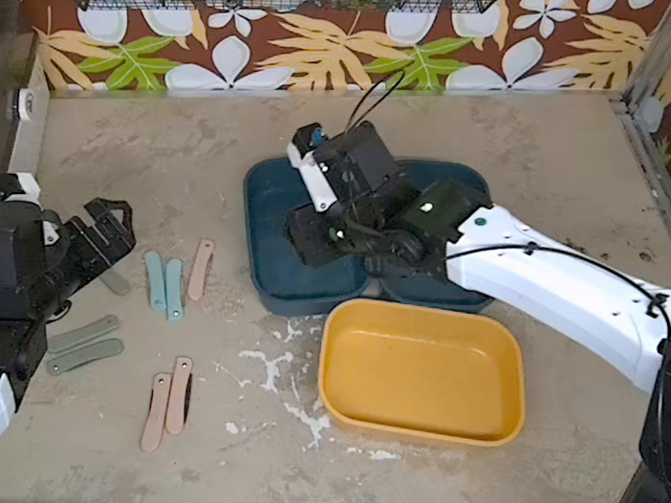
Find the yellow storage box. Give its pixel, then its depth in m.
(408, 372), 0.912 m
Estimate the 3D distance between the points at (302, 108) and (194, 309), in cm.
42.4
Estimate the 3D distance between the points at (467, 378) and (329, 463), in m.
0.214
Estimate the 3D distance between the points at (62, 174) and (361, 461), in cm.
63.0
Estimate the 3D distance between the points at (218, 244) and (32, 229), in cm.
45.2
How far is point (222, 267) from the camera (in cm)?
101.1
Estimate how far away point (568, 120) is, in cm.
122.2
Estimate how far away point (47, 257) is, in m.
0.694
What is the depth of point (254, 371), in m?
0.914
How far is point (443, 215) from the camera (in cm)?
60.1
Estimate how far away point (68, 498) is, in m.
0.817
